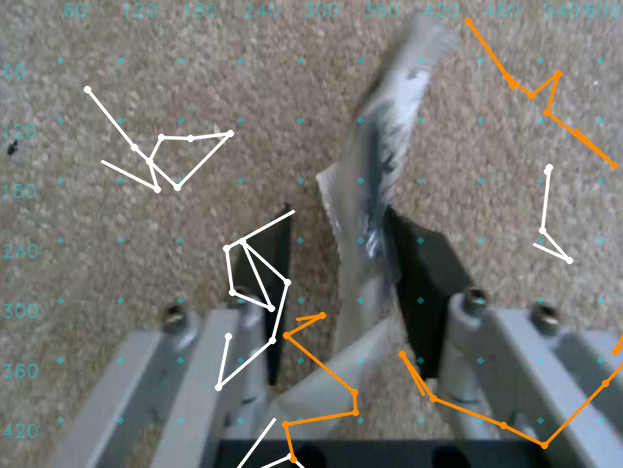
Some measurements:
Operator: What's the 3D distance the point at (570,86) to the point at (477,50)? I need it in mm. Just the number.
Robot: 50
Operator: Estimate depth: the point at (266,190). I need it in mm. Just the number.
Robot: 139
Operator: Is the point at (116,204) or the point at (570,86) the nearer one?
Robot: point at (116,204)
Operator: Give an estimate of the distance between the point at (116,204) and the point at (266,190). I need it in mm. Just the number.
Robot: 62
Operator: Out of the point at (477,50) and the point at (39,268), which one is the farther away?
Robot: point at (477,50)
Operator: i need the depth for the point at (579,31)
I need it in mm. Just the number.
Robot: 161
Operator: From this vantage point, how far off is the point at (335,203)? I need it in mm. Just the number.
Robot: 125
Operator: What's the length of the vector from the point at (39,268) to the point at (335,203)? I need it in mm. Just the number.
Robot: 120
